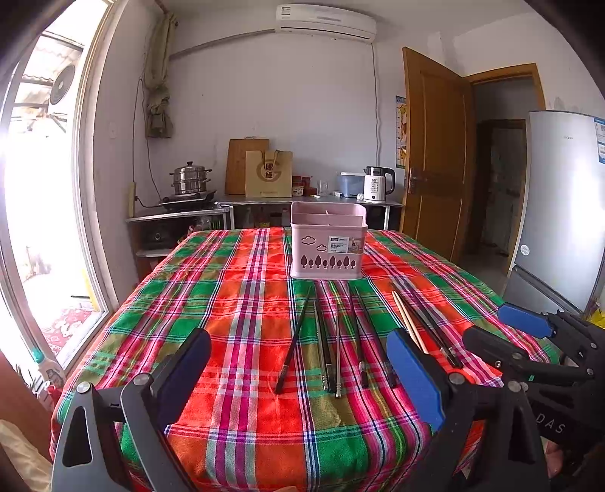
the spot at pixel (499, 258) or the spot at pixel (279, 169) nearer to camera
spot at pixel (279, 169)

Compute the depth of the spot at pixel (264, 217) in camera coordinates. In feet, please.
5.5

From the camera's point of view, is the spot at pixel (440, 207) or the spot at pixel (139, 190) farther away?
spot at pixel (440, 207)

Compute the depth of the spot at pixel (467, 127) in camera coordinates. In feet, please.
4.3

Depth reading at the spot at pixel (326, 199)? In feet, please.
4.9

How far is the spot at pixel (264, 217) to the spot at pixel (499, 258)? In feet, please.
11.6

